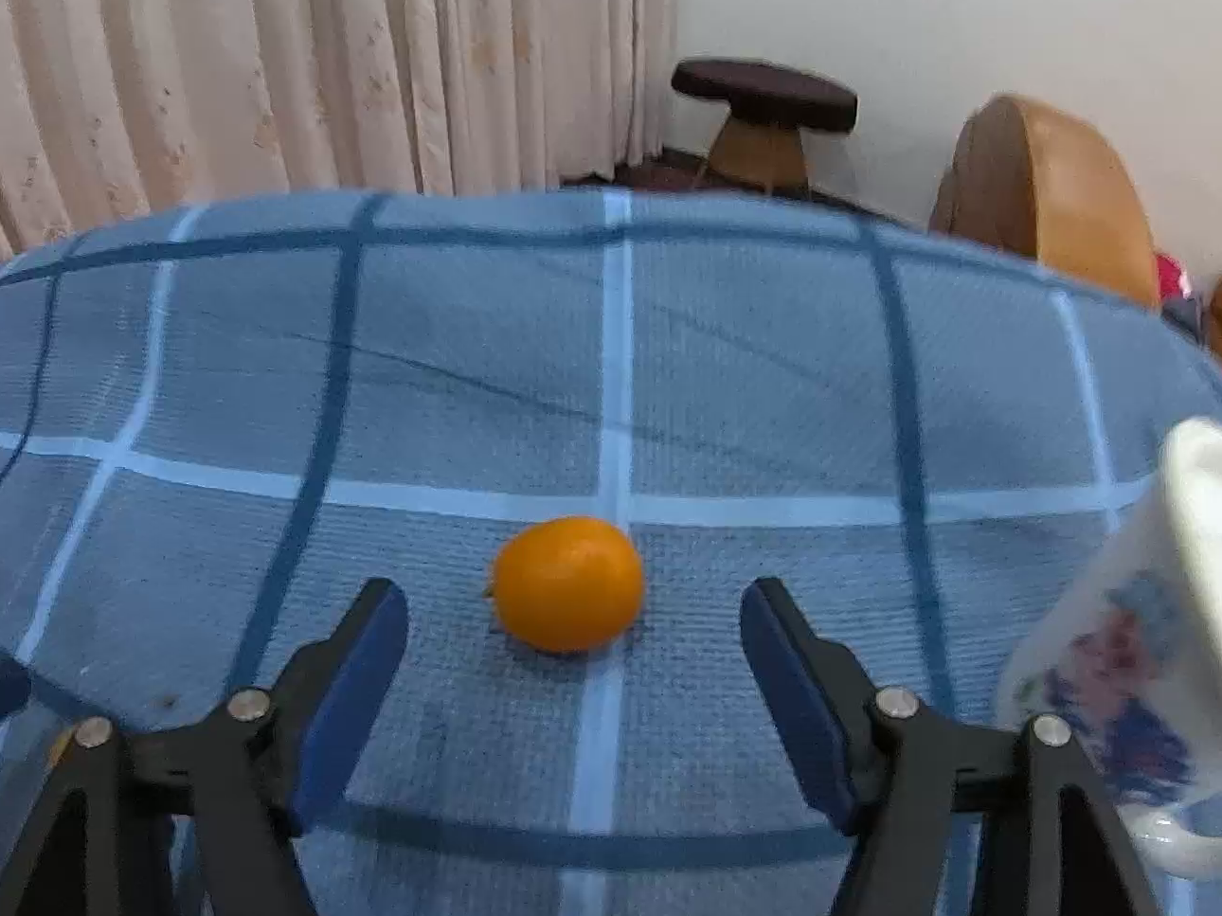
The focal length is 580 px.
Q1. With the gripper opened to 0.7 inches, will the small orange fruit at (565, 587) fit between the fingers?
(1) No
(2) Yes
A1. 1

Q2. Tell me: the small orange fruit at (565, 587) or the dark stool at (759, 147), which is nearer the camera?
(1) the dark stool
(2) the small orange fruit
A2. 2

Q3. Distance of the dark stool at (759, 147) relative to the small orange fruit at (565, 587)?
(1) 73 inches
(2) 300 inches
(3) 117 inches
(4) 187 inches
A3. 1

